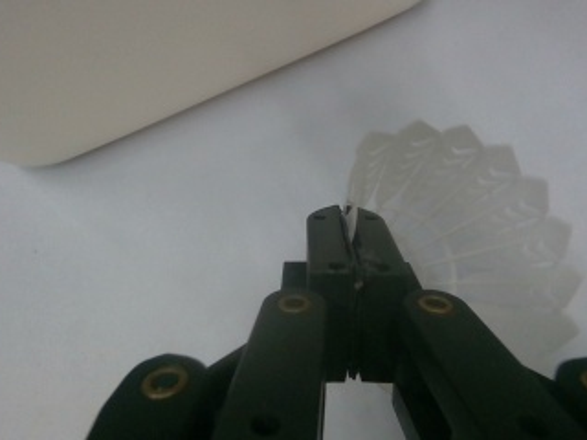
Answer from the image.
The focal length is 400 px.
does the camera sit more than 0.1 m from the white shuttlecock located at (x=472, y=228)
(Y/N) Y
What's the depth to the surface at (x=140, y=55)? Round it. 0.14 m
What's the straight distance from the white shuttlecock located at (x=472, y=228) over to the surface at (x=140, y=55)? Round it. 0.15 m
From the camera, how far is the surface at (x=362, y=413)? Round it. 0.15 m
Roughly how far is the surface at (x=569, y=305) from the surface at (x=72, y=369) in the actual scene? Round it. 0.20 m
